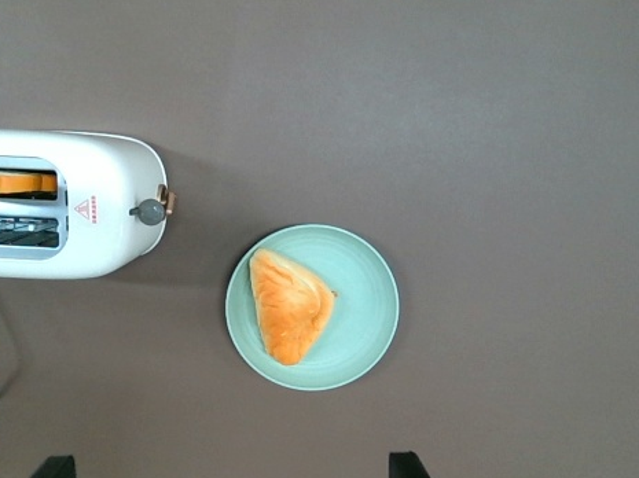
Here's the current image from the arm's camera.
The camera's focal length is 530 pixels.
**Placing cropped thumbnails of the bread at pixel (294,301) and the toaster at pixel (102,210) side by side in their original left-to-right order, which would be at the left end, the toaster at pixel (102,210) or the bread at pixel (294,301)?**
the toaster

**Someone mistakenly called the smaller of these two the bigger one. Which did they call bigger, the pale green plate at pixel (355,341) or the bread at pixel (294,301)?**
the bread

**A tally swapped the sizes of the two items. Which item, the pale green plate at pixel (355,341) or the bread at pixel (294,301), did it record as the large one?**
the bread

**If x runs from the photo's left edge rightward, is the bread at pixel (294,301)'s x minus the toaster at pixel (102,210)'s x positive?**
yes

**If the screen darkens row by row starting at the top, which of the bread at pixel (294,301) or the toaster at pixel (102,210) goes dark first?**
the toaster

